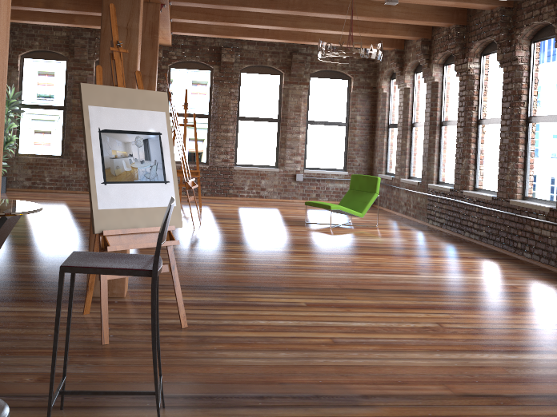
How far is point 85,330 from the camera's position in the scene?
460cm

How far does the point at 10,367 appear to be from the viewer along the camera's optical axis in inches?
151

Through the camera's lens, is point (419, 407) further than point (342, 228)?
No

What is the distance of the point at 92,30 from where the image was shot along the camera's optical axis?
46.1ft

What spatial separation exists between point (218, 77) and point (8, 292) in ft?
31.6

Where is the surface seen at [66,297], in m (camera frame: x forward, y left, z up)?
(5.45, 1.60, -0.67)

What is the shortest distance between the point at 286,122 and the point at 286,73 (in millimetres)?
1027

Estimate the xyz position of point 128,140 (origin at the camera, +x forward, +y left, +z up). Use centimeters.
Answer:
(462, 98, 45)

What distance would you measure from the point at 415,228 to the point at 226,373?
782 centimetres

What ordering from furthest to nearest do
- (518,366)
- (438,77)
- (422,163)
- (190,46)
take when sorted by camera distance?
(190,46) > (422,163) > (438,77) > (518,366)

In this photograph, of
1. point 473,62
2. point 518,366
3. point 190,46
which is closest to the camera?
point 518,366

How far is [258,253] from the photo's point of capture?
7.98m

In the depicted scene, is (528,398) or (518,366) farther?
(518,366)

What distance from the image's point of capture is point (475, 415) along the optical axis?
3.51m

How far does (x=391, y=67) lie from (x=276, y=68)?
8.00 ft

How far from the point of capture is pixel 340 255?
817 centimetres

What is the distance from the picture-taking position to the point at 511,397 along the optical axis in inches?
149

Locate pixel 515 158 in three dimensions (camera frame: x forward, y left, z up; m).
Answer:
(8.88, -2.99, 0.63)

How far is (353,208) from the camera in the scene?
36.6ft

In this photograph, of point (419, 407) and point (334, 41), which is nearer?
point (419, 407)

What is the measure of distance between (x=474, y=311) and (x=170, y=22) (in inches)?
297

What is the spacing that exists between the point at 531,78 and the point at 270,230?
403cm

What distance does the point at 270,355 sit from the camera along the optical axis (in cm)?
427
